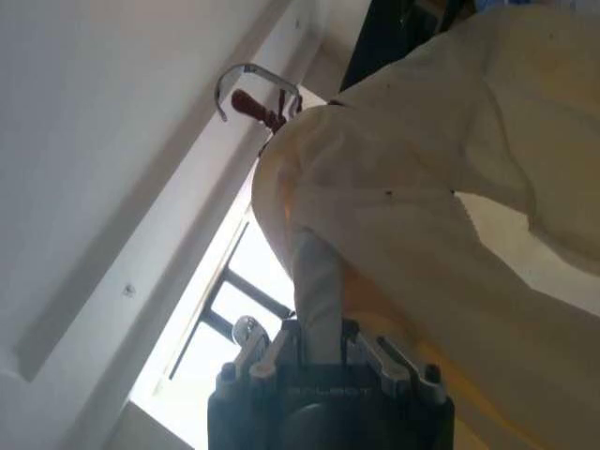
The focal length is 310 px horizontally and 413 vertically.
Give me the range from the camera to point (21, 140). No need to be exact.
156 centimeters.
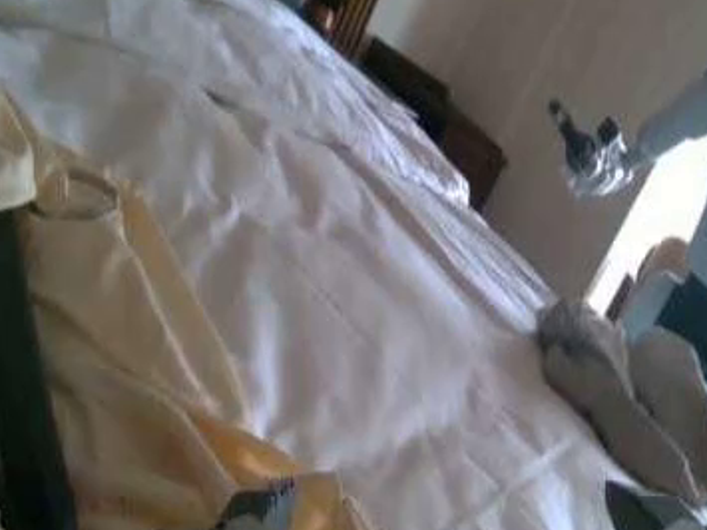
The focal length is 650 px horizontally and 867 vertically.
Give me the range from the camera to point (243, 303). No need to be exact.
58 centimeters.
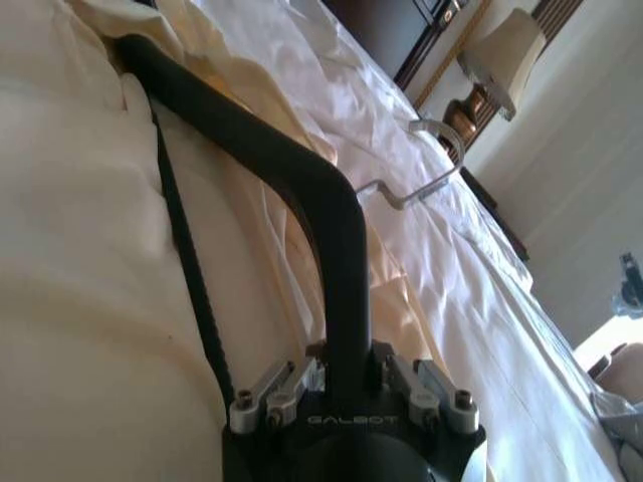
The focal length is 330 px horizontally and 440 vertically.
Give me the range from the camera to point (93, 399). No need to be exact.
12 centimeters.
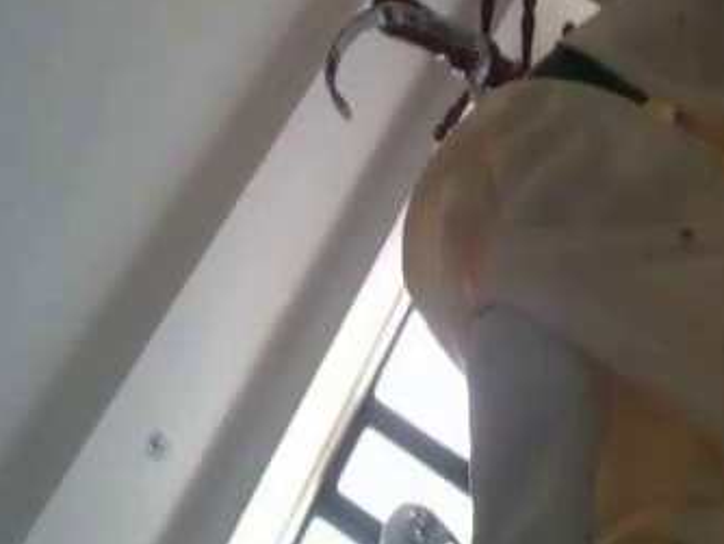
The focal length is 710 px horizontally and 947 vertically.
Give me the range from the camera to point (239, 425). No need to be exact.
355 centimeters.
